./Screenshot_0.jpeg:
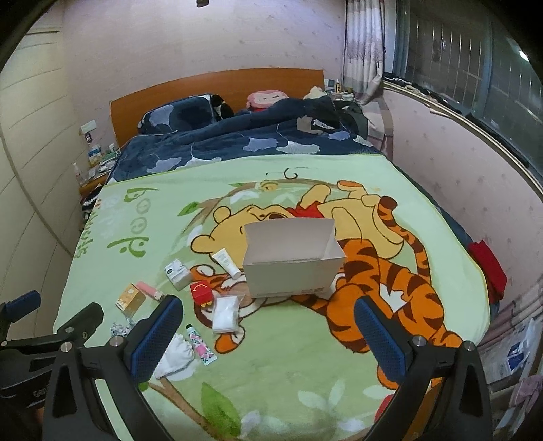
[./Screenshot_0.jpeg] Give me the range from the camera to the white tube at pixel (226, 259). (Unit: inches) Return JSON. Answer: {"estimate_in": 22.7}
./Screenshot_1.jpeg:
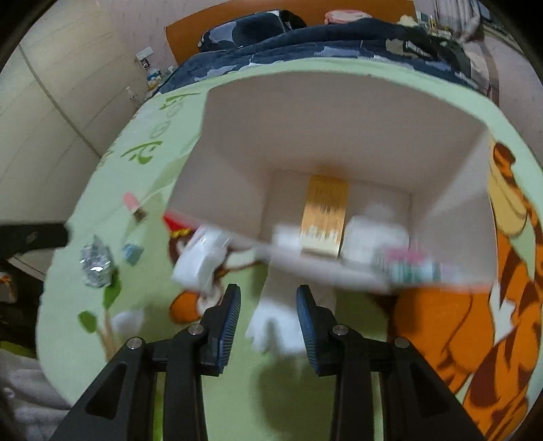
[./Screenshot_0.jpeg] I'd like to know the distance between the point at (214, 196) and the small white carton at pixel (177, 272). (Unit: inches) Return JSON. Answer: {"estimate_in": 14.0}
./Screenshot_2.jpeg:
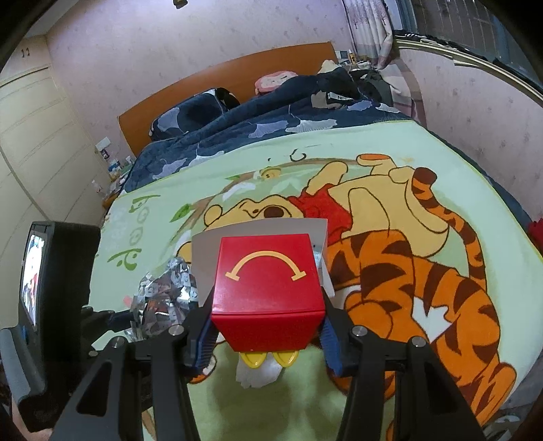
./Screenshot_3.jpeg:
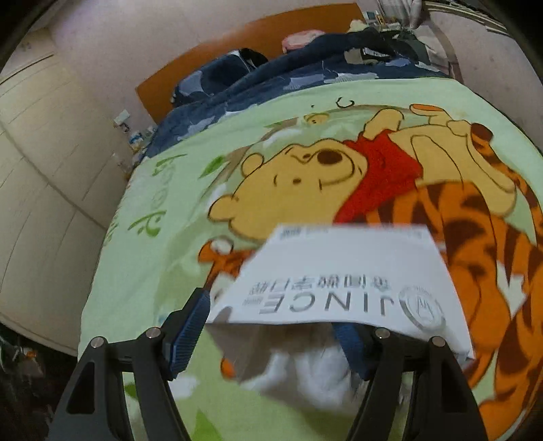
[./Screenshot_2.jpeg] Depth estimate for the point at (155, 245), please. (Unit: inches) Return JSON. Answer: {"estimate_in": 23.9}
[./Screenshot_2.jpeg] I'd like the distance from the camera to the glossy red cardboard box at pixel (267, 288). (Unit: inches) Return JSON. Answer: {"estimate_in": 3.7}
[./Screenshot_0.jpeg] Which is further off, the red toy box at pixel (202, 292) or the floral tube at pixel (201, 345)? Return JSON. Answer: {"estimate": "red toy box"}
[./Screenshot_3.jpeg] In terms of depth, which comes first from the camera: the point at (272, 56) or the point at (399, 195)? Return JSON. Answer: {"estimate": "point at (399, 195)"}
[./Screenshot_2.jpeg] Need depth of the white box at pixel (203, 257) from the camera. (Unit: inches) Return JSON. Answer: {"estimate_in": 11.0}
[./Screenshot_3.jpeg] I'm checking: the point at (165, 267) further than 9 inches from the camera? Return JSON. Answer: {"estimate": true}
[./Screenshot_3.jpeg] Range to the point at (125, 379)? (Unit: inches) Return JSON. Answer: {"estimate_in": 12.1}
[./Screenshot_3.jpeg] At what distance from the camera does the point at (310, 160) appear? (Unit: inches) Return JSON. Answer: {"estimate_in": 16.5}
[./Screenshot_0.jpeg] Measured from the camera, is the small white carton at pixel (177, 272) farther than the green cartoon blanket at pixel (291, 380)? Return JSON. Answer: {"estimate": true}
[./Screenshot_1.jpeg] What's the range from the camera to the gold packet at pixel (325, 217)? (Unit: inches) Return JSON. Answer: {"estimate_in": 8.6}
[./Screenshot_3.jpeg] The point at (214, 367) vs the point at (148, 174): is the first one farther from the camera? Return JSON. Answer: {"estimate": false}
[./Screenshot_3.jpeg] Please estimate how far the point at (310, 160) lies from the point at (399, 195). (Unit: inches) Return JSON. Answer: {"estimate_in": 8.0}
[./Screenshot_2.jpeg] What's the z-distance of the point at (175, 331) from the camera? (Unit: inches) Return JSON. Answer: {"estimate_in": 3.0}
